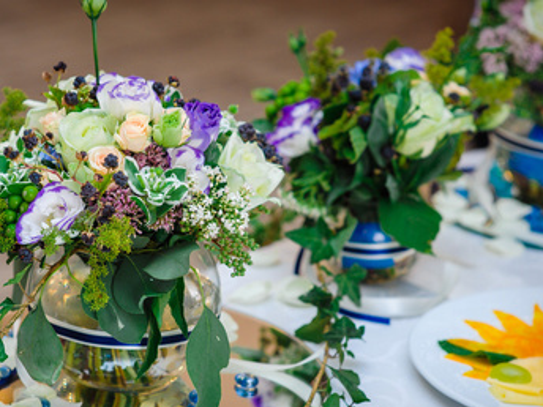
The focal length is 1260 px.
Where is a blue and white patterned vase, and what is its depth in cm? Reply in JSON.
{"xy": [376, 253], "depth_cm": 144.3}
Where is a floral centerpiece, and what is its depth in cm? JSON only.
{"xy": [374, 138], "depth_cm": 136.1}
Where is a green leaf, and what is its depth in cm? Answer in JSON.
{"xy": [207, 362], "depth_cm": 111.6}
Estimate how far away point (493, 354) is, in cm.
128.8
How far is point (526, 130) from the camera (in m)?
1.684
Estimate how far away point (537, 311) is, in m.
1.384
